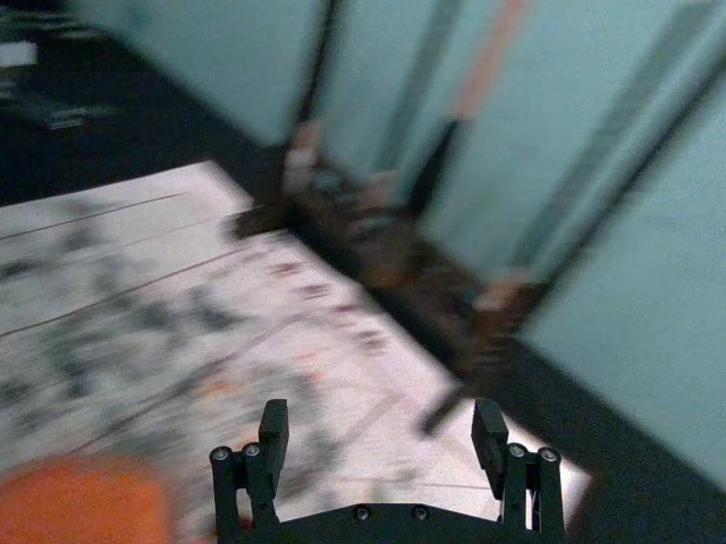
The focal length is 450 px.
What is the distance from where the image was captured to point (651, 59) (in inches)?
12.34

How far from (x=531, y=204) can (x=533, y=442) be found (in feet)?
0.66

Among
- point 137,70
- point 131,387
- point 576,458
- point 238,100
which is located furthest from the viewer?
point 137,70

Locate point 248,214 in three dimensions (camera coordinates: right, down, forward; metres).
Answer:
(-0.105, -0.054, 0.423)

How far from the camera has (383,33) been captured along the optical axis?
0.44 m

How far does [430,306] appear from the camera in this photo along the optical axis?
351mm

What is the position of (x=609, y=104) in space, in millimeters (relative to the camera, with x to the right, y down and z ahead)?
(190, -128, 338)

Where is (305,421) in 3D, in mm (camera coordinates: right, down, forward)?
(-38, 103, 308)

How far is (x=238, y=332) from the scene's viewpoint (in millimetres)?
348

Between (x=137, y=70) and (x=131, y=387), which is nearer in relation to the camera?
(x=131, y=387)

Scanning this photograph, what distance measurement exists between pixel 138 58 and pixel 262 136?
0.26 metres

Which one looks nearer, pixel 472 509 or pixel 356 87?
pixel 472 509

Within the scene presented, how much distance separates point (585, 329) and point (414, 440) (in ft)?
0.65

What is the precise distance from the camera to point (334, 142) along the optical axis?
52.0 centimetres

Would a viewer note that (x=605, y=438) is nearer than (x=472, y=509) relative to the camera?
No

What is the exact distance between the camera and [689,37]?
0.972 feet

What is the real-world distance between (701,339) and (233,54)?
59.5 centimetres

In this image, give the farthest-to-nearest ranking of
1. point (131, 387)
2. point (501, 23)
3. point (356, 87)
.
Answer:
point (356, 87) > point (131, 387) > point (501, 23)

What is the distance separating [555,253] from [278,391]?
0.878ft

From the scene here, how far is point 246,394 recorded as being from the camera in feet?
1.02

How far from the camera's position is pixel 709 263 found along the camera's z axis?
330 millimetres

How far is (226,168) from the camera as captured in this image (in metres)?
0.52

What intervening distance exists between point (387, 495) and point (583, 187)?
284 mm
